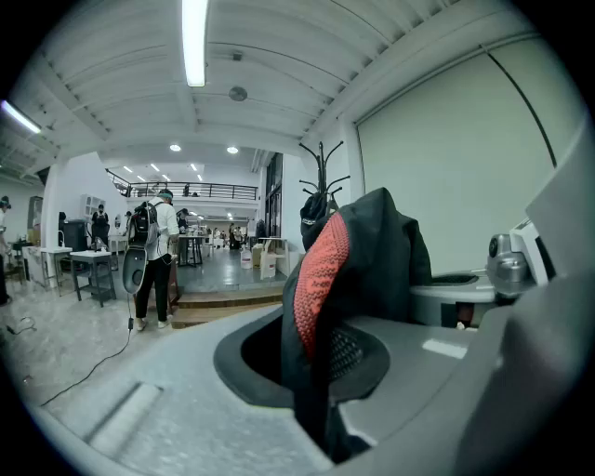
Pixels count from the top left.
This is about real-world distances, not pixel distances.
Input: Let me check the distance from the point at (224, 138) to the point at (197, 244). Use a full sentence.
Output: Going straight from the point at (224, 138) to the point at (197, 244) covers 2.69 metres.
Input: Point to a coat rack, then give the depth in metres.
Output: (322, 177), 0.86 metres
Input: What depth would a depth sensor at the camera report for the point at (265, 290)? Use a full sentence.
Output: The distance from the camera to the point at (265, 290) is 2.18 metres.
